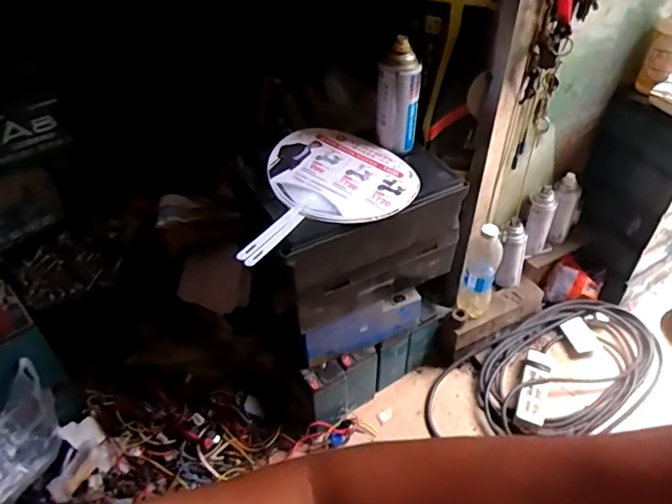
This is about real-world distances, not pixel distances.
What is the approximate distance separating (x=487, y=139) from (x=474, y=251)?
0.226m

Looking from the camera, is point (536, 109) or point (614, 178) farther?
point (614, 178)

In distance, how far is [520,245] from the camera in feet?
3.613

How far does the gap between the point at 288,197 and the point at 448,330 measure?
1.653ft

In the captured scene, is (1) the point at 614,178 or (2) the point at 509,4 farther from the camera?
(1) the point at 614,178

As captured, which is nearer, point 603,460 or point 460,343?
point 603,460

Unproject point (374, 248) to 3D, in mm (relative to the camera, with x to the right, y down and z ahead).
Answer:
(61, -4, 802)

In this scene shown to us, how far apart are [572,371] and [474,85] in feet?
2.168

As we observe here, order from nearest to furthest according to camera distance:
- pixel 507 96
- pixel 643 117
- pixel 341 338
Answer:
pixel 507 96 → pixel 341 338 → pixel 643 117

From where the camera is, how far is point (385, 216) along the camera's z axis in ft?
2.507

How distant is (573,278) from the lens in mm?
1217

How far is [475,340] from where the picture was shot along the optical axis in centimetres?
113.3

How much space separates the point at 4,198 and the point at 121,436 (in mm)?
509

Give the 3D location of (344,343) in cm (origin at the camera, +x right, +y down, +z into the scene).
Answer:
(1.8, 16.7, 95.9)

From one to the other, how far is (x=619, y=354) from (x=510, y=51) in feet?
2.442

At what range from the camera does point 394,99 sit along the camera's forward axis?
817mm

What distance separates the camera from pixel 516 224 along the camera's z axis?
1091 millimetres

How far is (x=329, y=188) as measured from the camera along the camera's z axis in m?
0.793

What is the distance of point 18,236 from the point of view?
1107 mm

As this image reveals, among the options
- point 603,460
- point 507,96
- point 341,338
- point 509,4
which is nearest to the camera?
point 603,460

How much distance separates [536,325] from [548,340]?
4.4 centimetres

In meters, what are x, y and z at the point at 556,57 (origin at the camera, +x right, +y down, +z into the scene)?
(0.352, -0.308, 0.828)

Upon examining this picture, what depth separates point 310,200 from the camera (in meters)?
0.771
